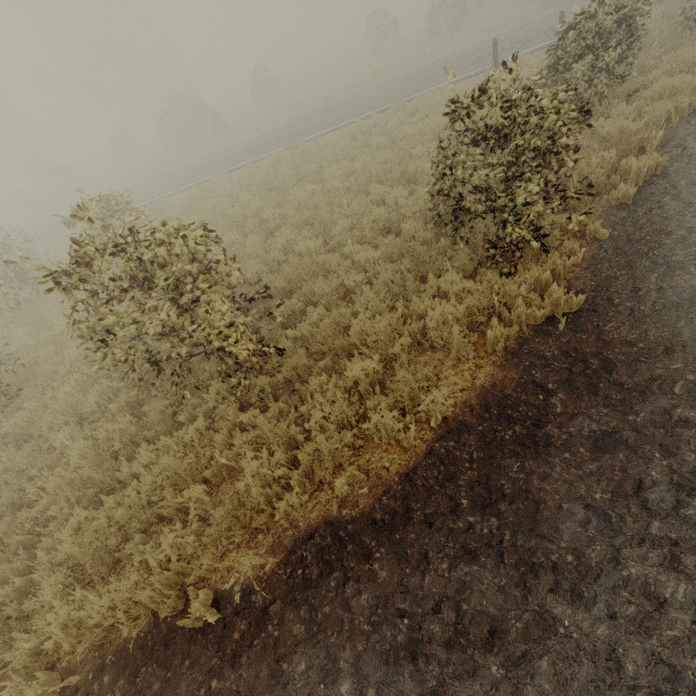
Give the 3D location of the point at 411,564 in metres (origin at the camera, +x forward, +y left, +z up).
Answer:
(3.31, -0.60, -2.06)

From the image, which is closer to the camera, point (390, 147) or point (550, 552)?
point (550, 552)

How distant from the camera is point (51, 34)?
3247 centimetres

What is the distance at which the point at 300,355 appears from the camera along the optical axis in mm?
5324

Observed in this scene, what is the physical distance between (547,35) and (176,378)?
20154 millimetres

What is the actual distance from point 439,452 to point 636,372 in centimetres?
238

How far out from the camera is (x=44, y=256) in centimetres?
1639

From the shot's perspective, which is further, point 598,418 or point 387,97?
point 387,97

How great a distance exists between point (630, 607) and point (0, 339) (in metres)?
15.4

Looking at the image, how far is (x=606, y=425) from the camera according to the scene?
362cm

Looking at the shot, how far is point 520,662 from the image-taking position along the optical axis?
2.66 meters

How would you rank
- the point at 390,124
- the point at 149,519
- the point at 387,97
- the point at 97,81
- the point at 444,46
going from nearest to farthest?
the point at 149,519 < the point at 390,124 < the point at 387,97 < the point at 444,46 < the point at 97,81

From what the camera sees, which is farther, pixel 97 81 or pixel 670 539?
pixel 97 81

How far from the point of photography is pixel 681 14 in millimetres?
9148

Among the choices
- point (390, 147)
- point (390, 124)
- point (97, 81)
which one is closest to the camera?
point (390, 147)

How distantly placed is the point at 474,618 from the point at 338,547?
4.48 ft

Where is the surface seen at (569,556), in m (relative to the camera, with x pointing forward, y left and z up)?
(3.00, -1.91, -1.79)

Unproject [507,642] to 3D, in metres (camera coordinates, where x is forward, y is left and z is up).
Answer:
(2.76, -1.26, -2.33)

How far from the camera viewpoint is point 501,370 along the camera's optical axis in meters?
4.46

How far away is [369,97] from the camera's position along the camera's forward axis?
17.6 metres

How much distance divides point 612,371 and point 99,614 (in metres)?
5.98
